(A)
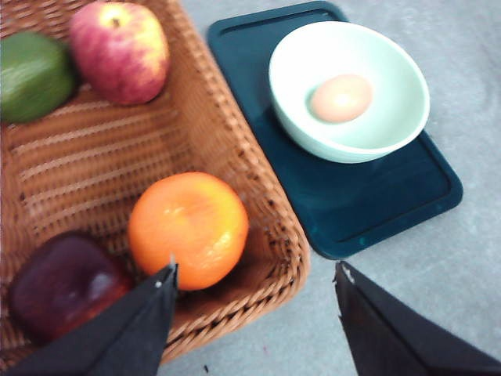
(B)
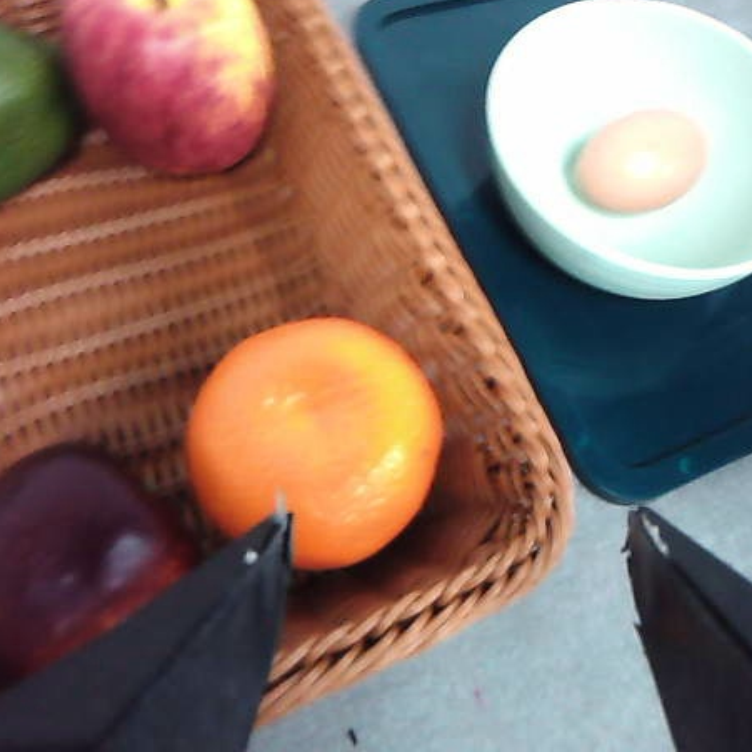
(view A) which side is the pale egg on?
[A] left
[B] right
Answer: [B]
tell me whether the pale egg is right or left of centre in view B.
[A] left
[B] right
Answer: [B]
